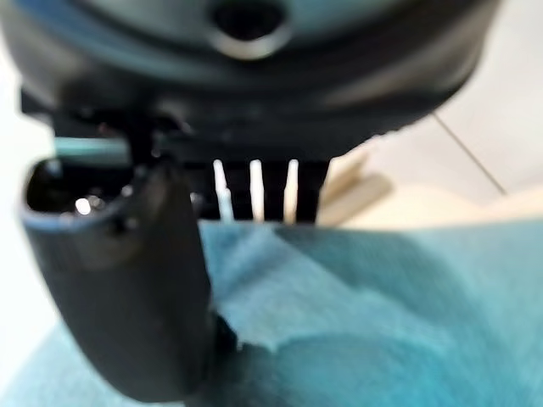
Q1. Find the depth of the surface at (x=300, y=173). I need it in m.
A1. Looks like 0.110 m.

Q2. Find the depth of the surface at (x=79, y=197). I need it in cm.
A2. The camera is 6.2 cm from the surface at (x=79, y=197).

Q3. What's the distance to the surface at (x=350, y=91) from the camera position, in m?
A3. Approximately 0.049 m.

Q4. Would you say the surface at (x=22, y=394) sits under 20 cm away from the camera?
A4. Yes.

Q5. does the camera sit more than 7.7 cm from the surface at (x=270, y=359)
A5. Yes.

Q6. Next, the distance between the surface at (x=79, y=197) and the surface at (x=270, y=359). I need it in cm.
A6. approx 8.3 cm

